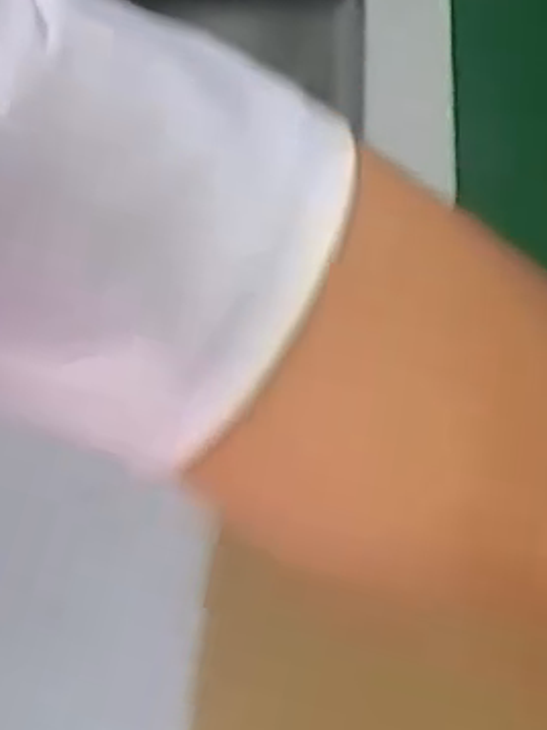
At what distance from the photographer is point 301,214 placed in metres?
0.201

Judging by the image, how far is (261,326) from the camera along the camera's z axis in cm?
19.5

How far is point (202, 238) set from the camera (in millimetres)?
194

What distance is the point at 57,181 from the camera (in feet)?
0.613

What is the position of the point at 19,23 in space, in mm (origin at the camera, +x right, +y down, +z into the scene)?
(-42, -57, 189)

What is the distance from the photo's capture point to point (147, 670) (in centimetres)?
39.9

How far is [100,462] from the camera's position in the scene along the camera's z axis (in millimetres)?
412

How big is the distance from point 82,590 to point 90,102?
0.809 feet

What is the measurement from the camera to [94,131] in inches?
7.47

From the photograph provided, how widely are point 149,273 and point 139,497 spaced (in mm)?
225

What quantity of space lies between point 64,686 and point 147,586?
0.040m

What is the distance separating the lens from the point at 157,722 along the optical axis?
396mm

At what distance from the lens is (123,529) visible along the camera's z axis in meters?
0.406

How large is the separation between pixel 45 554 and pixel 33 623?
0.022 m

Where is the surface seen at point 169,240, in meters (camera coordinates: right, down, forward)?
(-0.017, -0.021, 0.192)

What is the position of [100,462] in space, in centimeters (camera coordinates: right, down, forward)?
(-5.8, 3.2, 41.2)
